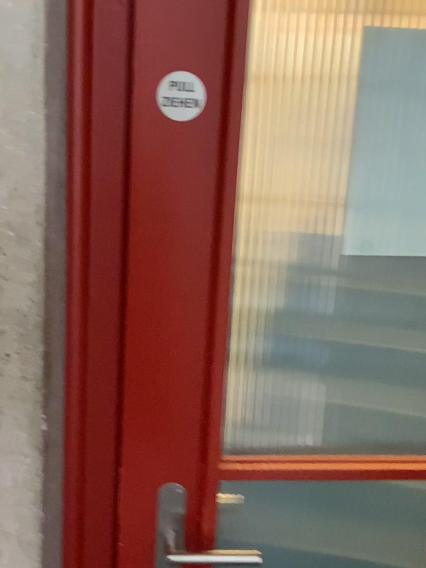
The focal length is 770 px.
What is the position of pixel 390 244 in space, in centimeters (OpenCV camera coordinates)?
(25, -6, 109)

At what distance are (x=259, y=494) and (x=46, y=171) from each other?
55 cm

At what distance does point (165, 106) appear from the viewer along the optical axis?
0.96 meters

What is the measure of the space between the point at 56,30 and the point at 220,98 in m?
0.21

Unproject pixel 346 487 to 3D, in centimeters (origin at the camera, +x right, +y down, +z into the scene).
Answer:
(19, 29, 110)

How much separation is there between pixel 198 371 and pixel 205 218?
0.69 feet

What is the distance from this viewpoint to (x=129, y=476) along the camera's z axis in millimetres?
1072

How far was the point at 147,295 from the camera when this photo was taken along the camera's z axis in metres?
1.01

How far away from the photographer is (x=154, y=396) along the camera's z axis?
105cm

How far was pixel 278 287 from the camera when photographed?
3.60ft

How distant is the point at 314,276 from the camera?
111cm

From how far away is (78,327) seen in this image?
3.37ft

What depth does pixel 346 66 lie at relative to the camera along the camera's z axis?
3.31 feet

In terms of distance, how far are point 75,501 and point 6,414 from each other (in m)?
0.22

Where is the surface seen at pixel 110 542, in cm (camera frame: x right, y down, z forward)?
(-15, 38, 111)

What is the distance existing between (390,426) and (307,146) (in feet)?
1.40

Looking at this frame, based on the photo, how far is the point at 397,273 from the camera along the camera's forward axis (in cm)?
111

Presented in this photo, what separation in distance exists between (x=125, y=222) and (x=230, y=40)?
0.26 meters
